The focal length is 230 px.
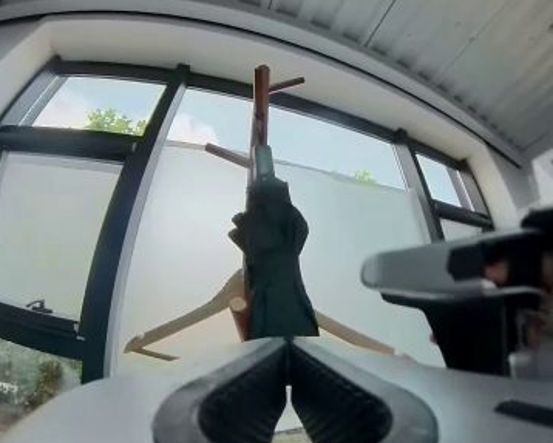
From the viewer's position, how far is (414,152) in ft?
5.124

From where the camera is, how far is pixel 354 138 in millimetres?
1568

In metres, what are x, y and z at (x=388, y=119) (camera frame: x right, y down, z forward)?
(0.858, -0.786, 1.597)

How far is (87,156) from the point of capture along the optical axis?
0.895 metres

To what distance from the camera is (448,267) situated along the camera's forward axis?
10.8cm

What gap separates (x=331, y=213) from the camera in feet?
3.932

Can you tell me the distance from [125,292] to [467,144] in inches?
105.84

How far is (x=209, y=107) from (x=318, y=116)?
0.732 meters

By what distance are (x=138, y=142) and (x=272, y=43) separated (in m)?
0.942

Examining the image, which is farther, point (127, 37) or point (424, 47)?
point (424, 47)

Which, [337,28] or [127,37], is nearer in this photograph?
[127,37]

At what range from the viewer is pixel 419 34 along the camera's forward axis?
3.935 ft

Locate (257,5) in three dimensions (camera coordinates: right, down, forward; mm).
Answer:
(-130, -1355, 1141)

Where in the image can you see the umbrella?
[274,266]

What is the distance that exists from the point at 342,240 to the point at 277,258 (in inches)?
39.03

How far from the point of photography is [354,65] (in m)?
1.326

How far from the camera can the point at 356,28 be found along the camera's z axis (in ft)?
4.067

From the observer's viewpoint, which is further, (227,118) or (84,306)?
(227,118)
